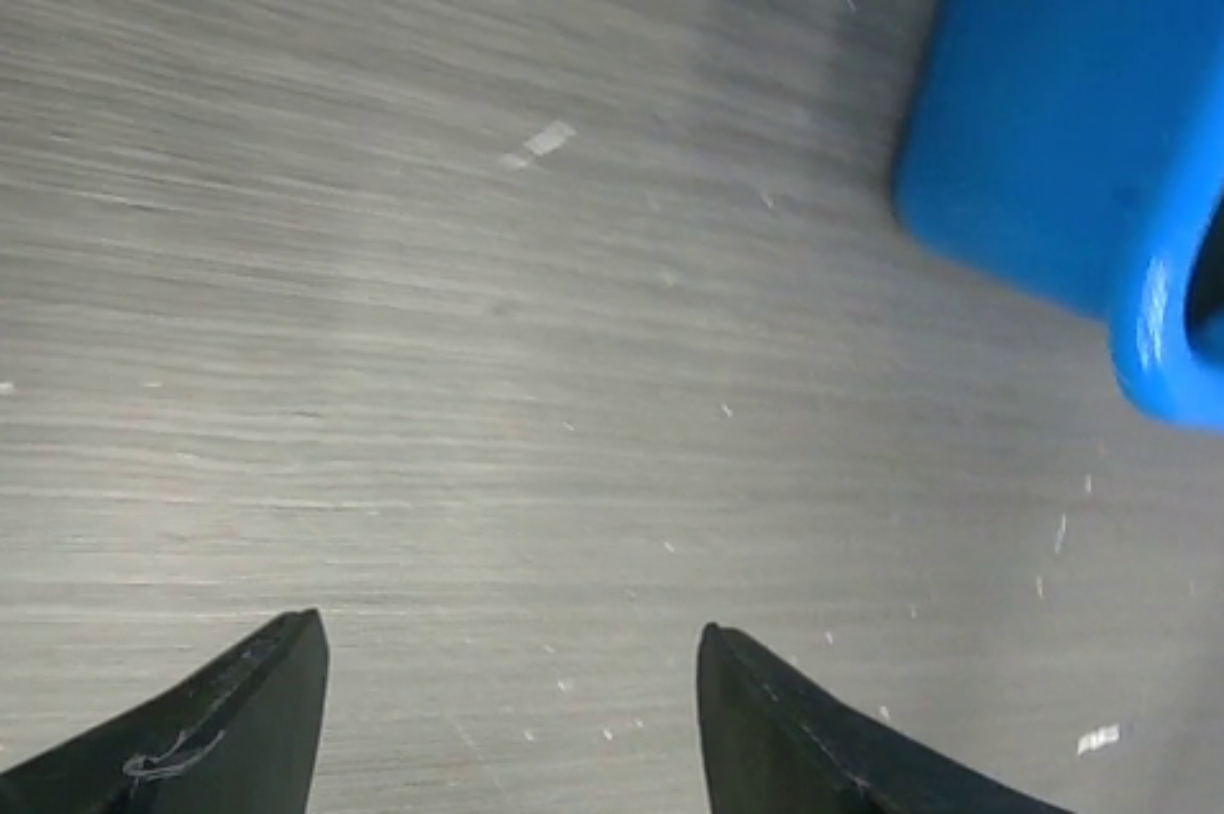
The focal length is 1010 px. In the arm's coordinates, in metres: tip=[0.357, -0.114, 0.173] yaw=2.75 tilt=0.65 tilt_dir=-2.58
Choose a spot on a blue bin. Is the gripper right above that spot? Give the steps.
Blue bin: at (1112, 42)
Spot straight below the gripper: (288, 401)
Offset right in the image ≈ 0.197 m
Offset up in the image ≈ 0.095 m
Image right, in the arm's axes = (cos(yaw), sin(yaw)) = (cos(2.75), sin(2.75)) = (-0.924, 0.382)
Image up, in the arm's axes = (-sin(yaw), cos(yaw)) = (-0.382, -0.924)
Move = offset right · image right + offset up · image up = 0.197 · (-0.924, 0.382) + 0.095 · (-0.382, -0.924) = (-0.218, -0.013) m
New position = tip + move = (0.357, -0.114) + (-0.218, -0.013) = (0.139, -0.127) m
Length of the move = √((-0.218)² + (-0.013)²) = 0.218 m
Lined up (within 0.02 m)? 0.218 ≥ 0.02, so no
